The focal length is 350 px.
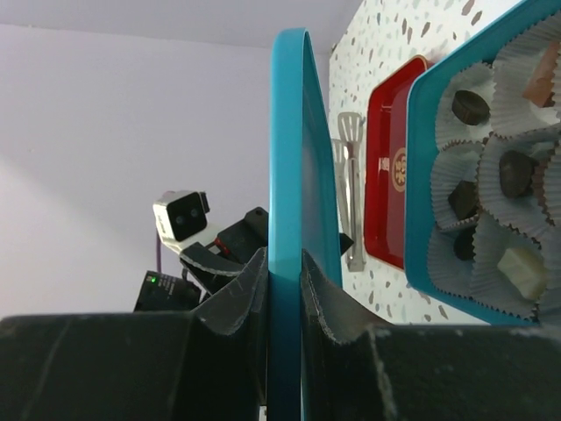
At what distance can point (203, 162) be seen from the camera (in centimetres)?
82.5

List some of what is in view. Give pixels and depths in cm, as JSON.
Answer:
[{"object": "chocolate", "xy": [517, 172], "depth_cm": 23.5}, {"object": "red tray", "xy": [390, 167], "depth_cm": 47.3}]

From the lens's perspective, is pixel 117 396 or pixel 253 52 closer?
pixel 117 396

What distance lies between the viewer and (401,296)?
1.446ft

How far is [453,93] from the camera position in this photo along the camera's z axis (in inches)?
11.92

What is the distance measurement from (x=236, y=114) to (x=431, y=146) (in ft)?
2.004

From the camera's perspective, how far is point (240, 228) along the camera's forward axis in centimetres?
35.5

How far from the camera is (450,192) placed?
0.311 metres

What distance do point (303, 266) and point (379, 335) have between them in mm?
85

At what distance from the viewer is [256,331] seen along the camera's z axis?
7.4 cm

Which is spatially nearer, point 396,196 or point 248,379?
point 248,379

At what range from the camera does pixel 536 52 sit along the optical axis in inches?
8.72

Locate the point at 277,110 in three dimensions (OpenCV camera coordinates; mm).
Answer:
(-3, -36, 117)

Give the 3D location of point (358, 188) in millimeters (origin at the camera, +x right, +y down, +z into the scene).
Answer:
(123, -48, 594)

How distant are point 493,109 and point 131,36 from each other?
0.828 m

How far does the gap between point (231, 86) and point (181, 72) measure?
123mm

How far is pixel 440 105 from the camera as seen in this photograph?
311 mm

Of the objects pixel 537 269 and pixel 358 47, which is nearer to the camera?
pixel 537 269
